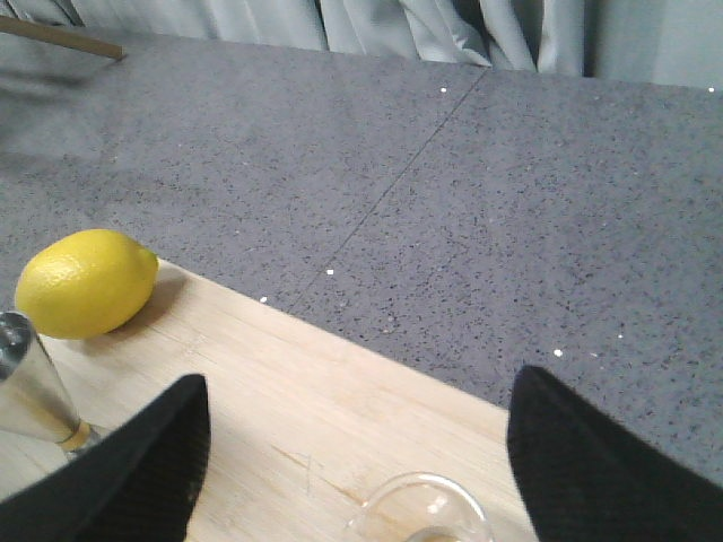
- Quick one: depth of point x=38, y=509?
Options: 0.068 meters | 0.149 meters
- 0.068 meters
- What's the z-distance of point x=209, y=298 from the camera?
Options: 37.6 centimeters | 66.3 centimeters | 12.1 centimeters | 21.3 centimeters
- 37.6 centimeters
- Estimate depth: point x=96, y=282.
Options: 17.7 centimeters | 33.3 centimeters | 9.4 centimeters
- 33.3 centimeters
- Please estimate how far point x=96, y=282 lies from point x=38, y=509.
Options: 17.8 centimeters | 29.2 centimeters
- 29.2 centimeters
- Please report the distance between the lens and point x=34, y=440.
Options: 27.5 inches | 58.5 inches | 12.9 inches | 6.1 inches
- 12.9 inches
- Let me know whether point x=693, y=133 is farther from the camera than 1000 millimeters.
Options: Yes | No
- No
